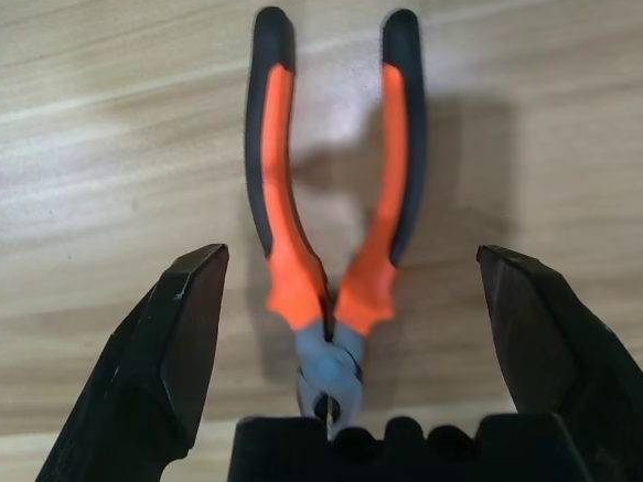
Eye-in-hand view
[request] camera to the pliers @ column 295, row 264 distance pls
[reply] around 5.9 in
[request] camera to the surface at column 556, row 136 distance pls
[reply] around 5.5 in
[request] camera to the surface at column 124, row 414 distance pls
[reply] around 2.8 in
